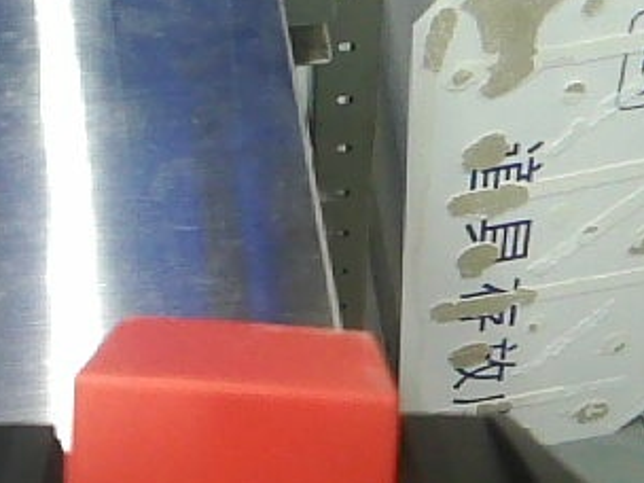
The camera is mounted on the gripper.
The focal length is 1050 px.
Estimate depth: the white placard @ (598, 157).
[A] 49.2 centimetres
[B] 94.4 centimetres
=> [B]
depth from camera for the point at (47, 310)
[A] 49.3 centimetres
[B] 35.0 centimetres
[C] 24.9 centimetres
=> [B]
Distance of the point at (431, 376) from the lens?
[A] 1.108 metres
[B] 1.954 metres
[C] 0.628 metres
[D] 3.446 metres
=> [A]
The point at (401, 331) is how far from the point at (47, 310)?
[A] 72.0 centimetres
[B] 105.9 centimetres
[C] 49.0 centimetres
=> [A]
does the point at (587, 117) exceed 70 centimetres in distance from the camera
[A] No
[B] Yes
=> [B]
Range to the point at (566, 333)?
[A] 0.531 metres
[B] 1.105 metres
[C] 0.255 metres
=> [B]
